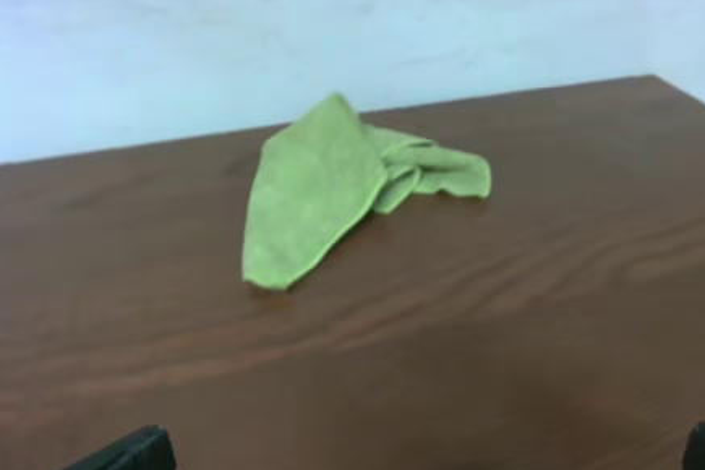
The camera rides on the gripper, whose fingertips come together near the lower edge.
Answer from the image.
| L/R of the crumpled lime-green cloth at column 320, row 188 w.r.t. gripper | left |
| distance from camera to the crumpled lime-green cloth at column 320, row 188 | 44 centimetres |
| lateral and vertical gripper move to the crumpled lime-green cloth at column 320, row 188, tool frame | left 9 centimetres / down 5 centimetres |
